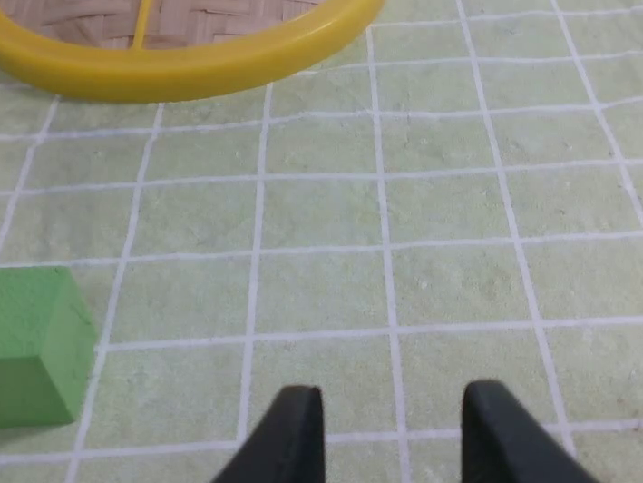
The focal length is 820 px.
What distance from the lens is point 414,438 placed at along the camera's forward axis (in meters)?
0.24

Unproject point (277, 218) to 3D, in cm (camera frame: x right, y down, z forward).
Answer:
(-1.6, -0.9, 31.2)

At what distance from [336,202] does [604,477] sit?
0.14 m

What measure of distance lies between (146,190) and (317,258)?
0.08 metres

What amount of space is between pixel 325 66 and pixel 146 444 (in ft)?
0.68

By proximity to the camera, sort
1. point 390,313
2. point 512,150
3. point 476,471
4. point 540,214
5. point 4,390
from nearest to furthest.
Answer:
point 476,471
point 4,390
point 390,313
point 540,214
point 512,150

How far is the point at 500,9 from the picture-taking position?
41.4cm

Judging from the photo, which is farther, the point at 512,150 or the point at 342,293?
the point at 512,150

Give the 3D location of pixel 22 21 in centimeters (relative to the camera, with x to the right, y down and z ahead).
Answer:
(-14.2, -10.4, 39.7)

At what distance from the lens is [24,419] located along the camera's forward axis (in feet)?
0.82

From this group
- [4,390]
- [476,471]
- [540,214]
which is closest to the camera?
[476,471]

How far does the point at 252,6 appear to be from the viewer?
38.8cm

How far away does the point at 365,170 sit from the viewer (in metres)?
0.33

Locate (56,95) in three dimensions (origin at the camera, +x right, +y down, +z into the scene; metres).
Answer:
(-0.121, -0.067, 0.381)

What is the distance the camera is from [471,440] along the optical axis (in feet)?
0.35

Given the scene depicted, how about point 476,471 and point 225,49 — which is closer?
point 476,471

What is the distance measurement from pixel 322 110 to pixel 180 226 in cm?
8.9

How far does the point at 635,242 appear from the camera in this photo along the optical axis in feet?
0.95

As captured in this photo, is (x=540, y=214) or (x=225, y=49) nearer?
(x=540, y=214)

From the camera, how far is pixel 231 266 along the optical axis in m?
0.29

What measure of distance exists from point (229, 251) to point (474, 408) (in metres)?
0.20

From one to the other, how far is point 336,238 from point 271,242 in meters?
0.02

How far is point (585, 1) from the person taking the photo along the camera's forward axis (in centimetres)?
41.4
